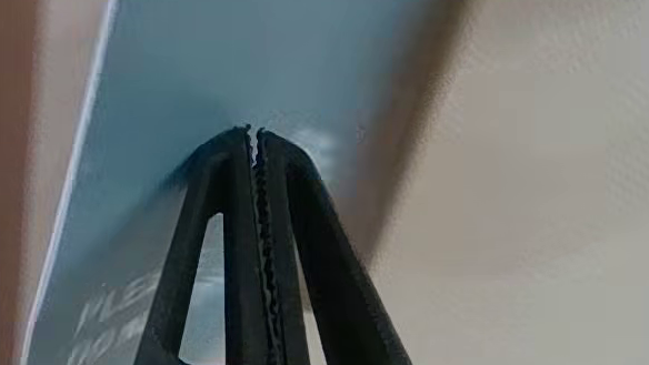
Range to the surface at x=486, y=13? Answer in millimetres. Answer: 181
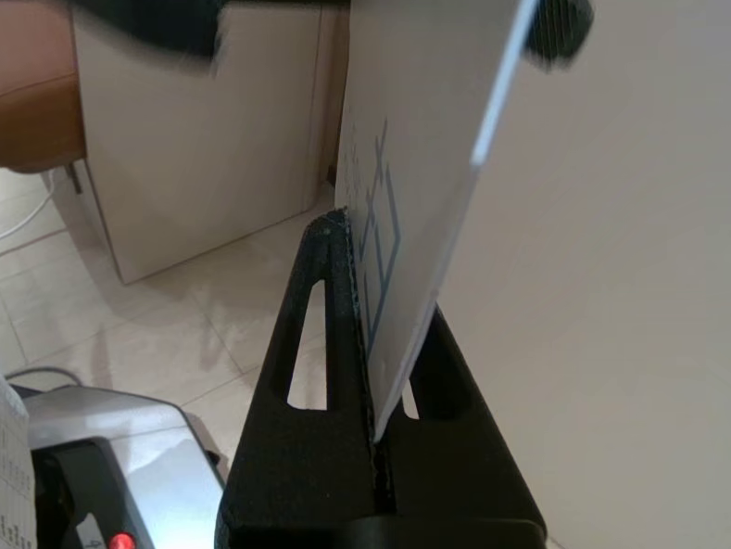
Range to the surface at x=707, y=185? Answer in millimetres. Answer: 453
